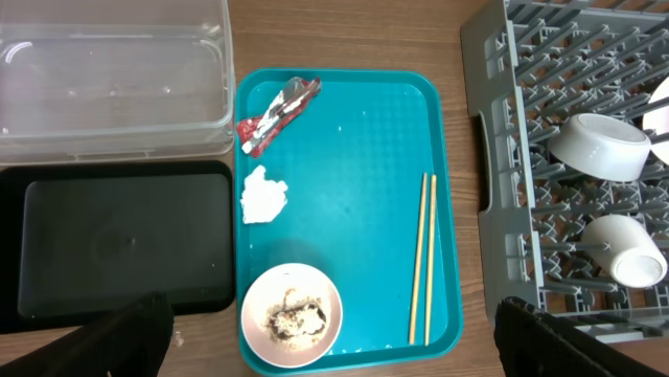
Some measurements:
Which of the image's two halves, right or left, should you print if you want the part of the black tray at x=117, y=229 in the print? Answer: Left
Which way should the camera pan to bring the black tray at x=117, y=229 to the centre of the view, right or left? Answer: Left
